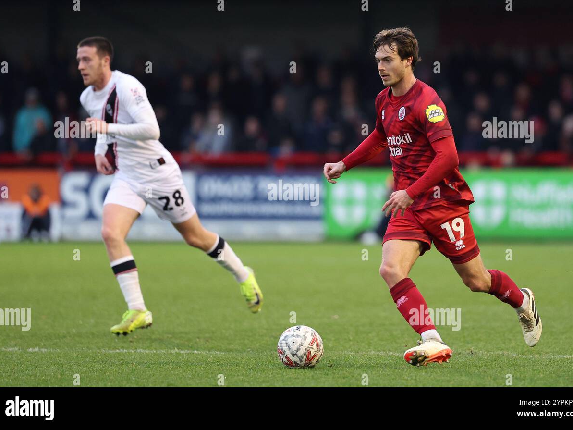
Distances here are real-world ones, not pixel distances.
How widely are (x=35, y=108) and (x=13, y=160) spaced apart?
6.76 ft

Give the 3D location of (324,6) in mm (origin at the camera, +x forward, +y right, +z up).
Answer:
(24242, 1093, 5942)

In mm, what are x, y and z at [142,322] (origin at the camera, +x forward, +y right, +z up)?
(6615, -1112, -830)

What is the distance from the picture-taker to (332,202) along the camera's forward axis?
16.0 m

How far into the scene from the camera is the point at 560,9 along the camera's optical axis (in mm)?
23657

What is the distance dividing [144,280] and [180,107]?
938 centimetres

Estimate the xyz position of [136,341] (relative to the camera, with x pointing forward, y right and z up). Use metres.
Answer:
(6.54, -1.15, -0.97)

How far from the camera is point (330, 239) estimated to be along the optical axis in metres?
16.2

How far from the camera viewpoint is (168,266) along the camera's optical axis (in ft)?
39.9

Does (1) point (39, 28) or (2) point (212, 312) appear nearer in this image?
(2) point (212, 312)

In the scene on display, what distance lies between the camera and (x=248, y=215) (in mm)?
16147

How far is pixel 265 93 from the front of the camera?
2015 cm

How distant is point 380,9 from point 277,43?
3.08m

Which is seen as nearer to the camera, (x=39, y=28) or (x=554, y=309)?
(x=554, y=309)

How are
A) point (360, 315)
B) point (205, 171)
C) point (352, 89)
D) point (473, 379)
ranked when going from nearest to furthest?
point (473, 379), point (360, 315), point (205, 171), point (352, 89)

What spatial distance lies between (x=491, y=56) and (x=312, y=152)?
5435 millimetres

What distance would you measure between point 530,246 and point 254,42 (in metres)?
12.3

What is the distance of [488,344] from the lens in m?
6.30

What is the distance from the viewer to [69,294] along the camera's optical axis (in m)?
9.24

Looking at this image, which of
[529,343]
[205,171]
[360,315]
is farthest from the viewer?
[205,171]

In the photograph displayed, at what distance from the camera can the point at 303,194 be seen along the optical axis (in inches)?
641

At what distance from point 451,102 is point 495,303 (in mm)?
10893
